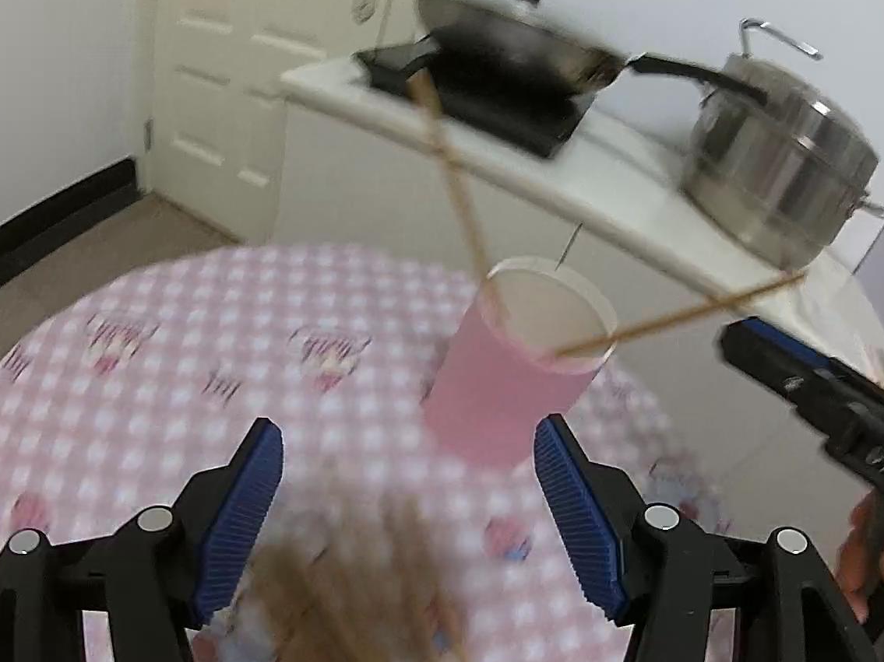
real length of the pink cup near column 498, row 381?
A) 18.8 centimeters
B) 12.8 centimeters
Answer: B) 12.8 centimeters
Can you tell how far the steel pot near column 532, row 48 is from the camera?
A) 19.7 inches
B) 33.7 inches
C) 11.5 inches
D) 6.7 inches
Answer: A) 19.7 inches
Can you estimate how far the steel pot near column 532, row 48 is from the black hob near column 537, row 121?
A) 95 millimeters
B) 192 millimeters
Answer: A) 95 millimeters
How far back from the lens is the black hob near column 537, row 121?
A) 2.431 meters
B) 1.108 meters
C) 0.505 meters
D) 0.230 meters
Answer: C) 0.505 meters
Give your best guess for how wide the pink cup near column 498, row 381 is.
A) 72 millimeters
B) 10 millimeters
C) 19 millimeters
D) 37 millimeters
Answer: A) 72 millimeters
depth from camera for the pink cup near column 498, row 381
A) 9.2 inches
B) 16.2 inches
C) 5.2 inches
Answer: A) 9.2 inches
